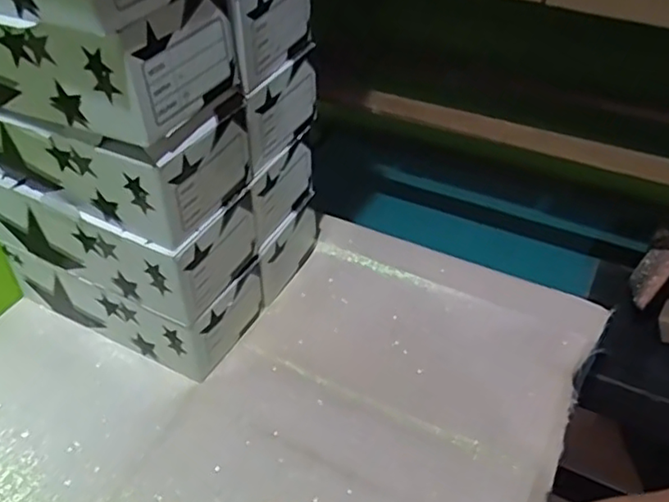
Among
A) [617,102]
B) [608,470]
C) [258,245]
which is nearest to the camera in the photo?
[258,245]

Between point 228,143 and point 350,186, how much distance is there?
2.366ft

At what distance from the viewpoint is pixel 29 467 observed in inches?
23.90

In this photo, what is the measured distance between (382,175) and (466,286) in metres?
0.529

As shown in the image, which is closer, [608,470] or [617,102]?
[617,102]

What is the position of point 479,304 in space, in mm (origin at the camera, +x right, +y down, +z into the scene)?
(171, 64, 748)

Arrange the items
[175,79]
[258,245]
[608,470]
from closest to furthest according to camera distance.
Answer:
[175,79] < [258,245] < [608,470]

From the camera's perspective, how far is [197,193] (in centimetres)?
55.1

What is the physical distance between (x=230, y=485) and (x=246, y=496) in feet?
0.064

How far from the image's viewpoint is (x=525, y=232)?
1.095 m

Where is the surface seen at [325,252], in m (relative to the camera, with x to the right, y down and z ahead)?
(-0.011, 0.002, 0.819)

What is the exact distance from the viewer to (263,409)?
641mm

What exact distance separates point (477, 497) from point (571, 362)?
0.689 feet

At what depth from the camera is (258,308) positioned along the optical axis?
725 mm

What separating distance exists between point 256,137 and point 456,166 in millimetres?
690

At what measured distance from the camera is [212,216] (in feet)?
1.928

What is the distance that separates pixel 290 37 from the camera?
1.994 ft

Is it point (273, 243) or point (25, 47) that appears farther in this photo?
point (273, 243)

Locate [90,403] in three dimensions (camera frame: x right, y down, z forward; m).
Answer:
(-0.255, 0.159, 0.659)

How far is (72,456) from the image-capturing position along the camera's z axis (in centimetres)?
61.8

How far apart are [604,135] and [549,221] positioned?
6.67 inches

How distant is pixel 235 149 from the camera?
0.585 meters

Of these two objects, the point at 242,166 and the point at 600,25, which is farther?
the point at 600,25
